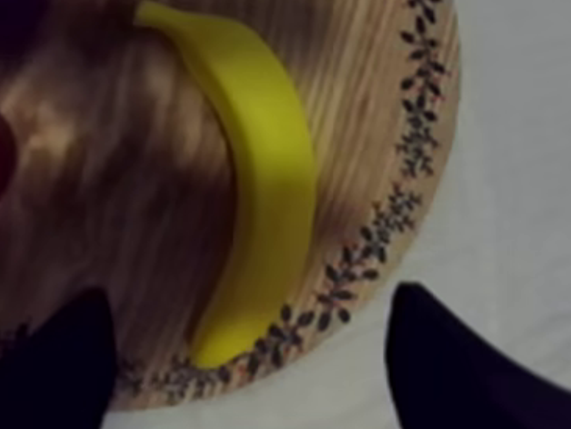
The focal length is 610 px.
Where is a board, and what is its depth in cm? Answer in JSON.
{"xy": [108, 104], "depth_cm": 23.7}
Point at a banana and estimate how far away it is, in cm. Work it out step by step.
Location: (260, 174)
Endpoints: (215, 16), (265, 336)
Size in pixels = sqrt((265 - 215)^2 + (336 - 16)^2) = 324 px
True size ≈ 12.6 cm
Distance = focal length * true size / size in pixels = 610 * 12.6 / 324 = 23.7 cm
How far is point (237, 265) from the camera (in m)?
0.229
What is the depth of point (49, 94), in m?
0.229
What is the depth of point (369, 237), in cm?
26.8
